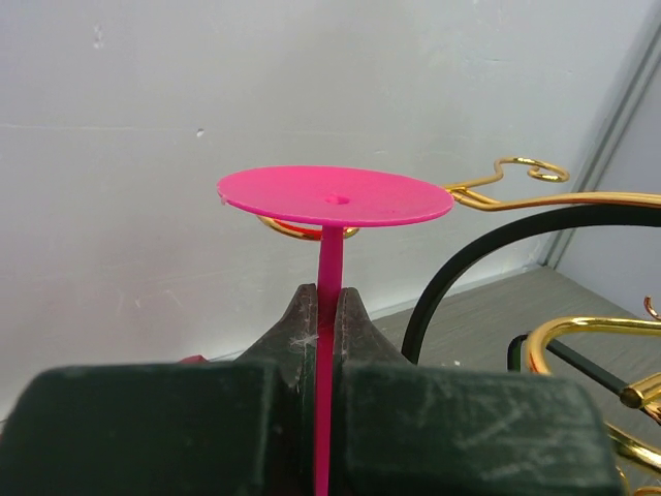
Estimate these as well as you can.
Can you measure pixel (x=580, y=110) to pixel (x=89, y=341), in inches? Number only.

28.7

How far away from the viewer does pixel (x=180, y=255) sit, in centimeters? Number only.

36.4

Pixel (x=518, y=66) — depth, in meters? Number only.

0.500

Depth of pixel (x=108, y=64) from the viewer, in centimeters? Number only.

26.8

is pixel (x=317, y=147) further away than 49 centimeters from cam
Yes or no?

No.

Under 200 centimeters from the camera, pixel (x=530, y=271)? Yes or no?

Yes.

